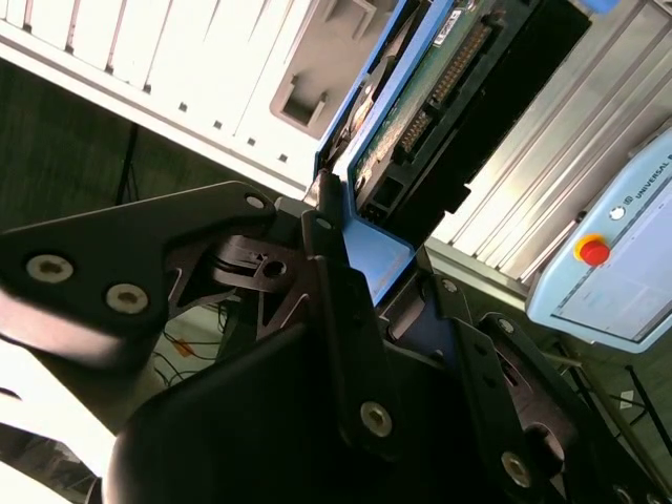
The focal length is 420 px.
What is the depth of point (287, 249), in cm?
10.9
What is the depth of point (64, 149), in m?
1.282
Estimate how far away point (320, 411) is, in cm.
6.9
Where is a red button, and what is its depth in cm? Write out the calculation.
Location: (593, 252)
Edge pixels: (586, 243), (604, 262)
Size in the image = sqrt((604 - 586)**2 + (262 - 243)**2) = 26 px
True size ~ 3.0 cm
Depth = focal length * true size / size in the image = 420 * 3.0 / 26 = 48.5 cm
